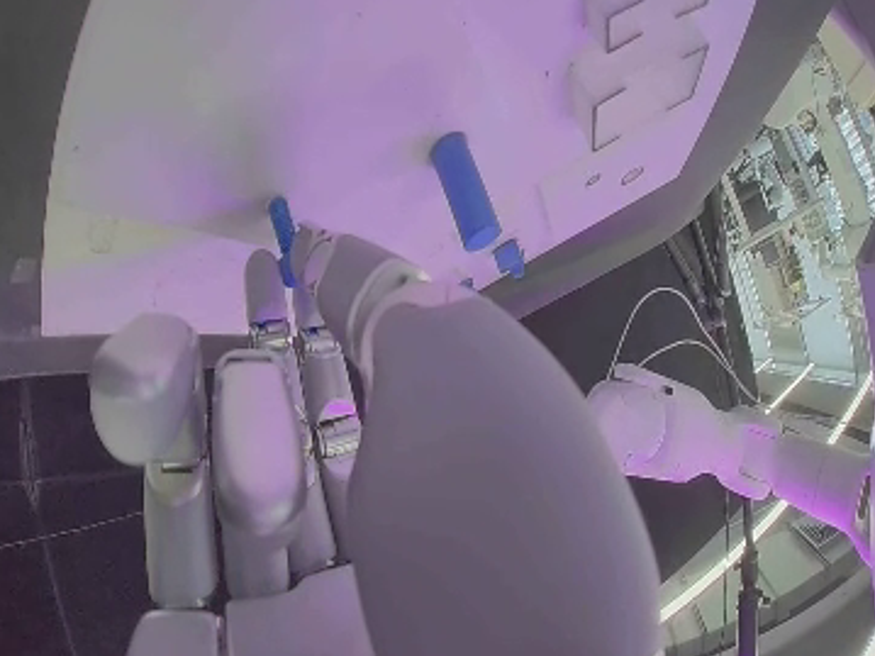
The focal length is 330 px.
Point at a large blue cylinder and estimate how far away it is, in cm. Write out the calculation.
Position in the image: (474, 213)
Edges: (444, 137), (486, 246)
Size in the image = √((486 − 444)² + (246 − 137)²) = 117 px
Actual size ≈ 4.1 cm
Distance = focal length × actual size / size in the image = 330 × 4.1 / 117 = 11.6 cm
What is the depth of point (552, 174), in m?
0.19
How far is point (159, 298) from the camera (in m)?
0.16
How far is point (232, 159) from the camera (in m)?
0.10
